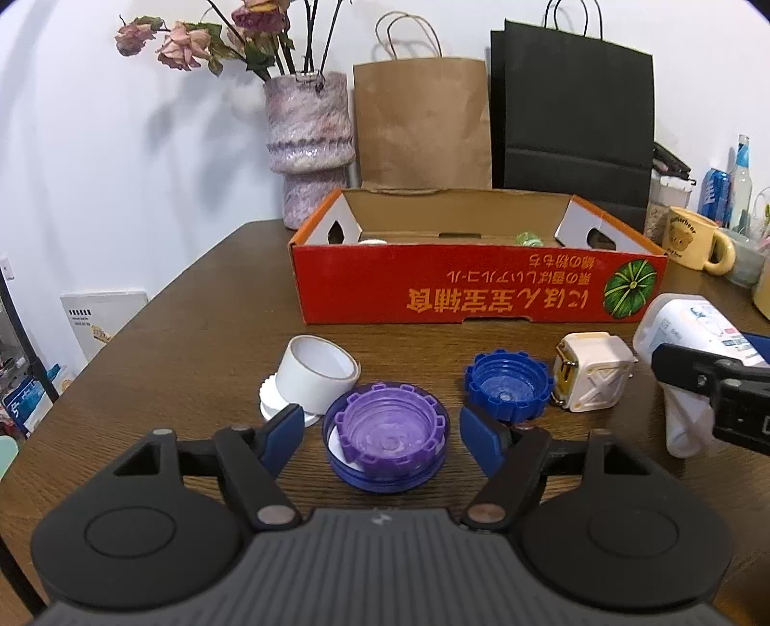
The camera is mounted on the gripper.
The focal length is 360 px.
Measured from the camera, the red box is 26 centimetres away.
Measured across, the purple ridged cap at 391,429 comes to 5 centimetres.
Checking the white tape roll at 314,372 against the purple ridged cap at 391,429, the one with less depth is the purple ridged cap.
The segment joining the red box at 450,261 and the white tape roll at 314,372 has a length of 13 centimetres.
